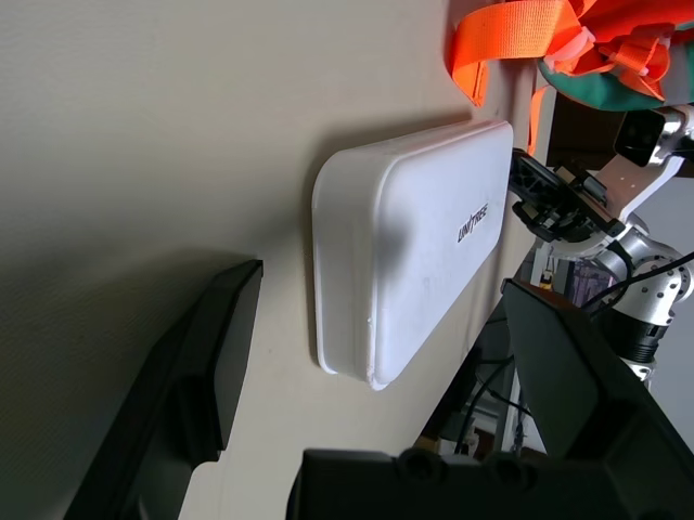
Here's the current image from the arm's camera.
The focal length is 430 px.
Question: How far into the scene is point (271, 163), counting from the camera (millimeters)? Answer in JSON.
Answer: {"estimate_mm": 126}

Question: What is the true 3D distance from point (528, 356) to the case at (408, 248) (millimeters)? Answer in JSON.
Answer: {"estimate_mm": 57}

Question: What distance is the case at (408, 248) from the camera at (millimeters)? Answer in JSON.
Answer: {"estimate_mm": 150}

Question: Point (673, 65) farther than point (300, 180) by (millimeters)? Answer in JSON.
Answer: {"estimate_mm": 142}

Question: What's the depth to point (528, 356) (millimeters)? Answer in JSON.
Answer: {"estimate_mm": 108}

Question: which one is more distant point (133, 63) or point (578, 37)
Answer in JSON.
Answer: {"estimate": "point (578, 37)"}

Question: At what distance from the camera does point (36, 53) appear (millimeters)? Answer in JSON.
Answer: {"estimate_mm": 71}

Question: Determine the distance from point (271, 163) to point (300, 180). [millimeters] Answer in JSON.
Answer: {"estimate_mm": 16}

